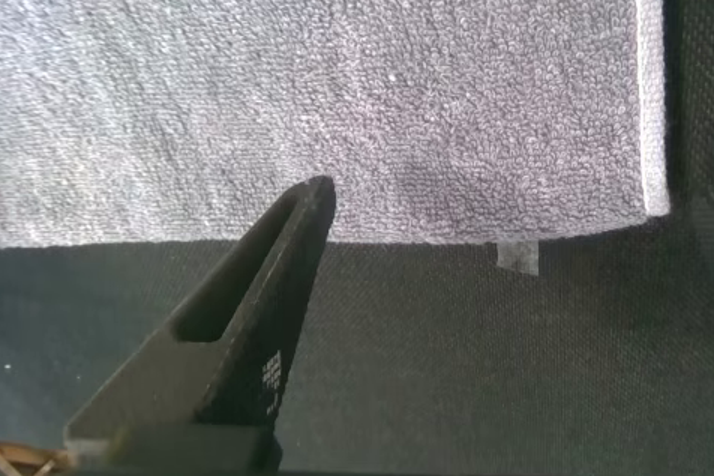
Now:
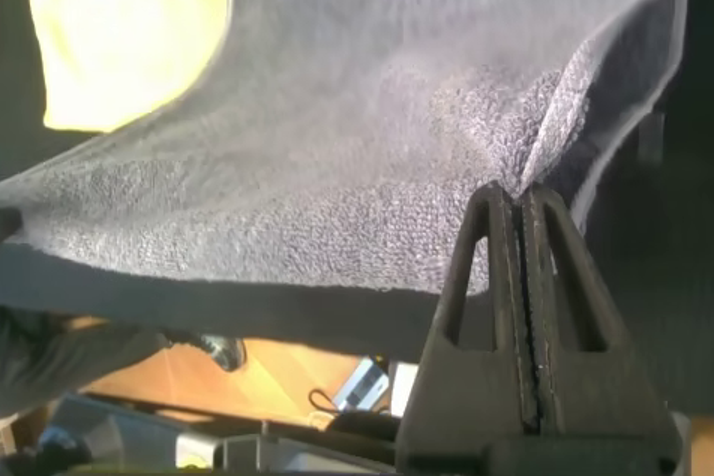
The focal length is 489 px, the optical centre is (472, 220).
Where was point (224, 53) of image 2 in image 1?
out of view
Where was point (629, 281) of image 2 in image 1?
[517, 419]
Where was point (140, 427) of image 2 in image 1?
out of view
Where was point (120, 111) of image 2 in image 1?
out of view
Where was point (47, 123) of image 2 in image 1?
out of view
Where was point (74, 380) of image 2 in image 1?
out of view
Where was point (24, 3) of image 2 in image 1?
out of view
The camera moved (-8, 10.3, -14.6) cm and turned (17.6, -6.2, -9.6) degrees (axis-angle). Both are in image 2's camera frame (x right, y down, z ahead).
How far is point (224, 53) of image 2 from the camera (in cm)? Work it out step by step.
Same point in image 1: out of view, so can't triangulate
Depth by eye ≈ 39.3 cm
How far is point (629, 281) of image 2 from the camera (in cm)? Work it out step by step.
Same point in image 1: (517, 419)
Lens distortion: small
Without the rotation = (517, 419) rotated by (-17.6, 6.2, 9.6) degrees = (530, 642)
Shift in y = 642 - 281 = 361 px
Pixels from centre = 642 - 220 = 422 px
Depth = (focal length · move down - pixels from centre · move ahead) / shift = (489 · 10.3 - 422 · (-14.6)) / 361 = (5036.7 - (-6161.2)) / 361 = 11197.9 / 361 = 31.0 cm
